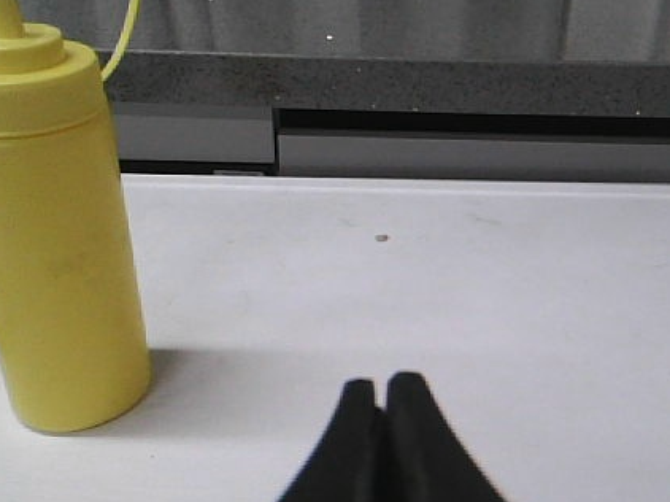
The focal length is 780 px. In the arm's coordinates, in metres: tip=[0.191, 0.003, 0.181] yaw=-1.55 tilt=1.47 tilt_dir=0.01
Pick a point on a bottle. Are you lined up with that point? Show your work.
Bottle: pixel (43, 227)
Going straight down, the gripper lands: below the picture
Error right in the picture ≈ -0.134 m
Error up in the picture ≈ 0.181 m
Picture right, in the arm's axes = (cos(yaw), sin(yaw)) = (cos(-1.55), sin(-1.55)) = (0.021, -1.000)
Picture up, in the arm's axes = (-sin(yaw), cos(yaw)) = (1.000, 0.021)
Move = error right × picture right + error up × picture up = -0.134 × (0.021, -1.000) + 0.181 × (1.000, 0.021) = (0.178, 0.138) m
New position = tip + move = (0.191, 0.003) + (0.178, 0.138) = (0.369, 0.141) m
Length of the move = √(0.178² + 0.138²) = 0.225 m
Lined up (within 0.02 m)? 0.225 ≥ 0.02, so no
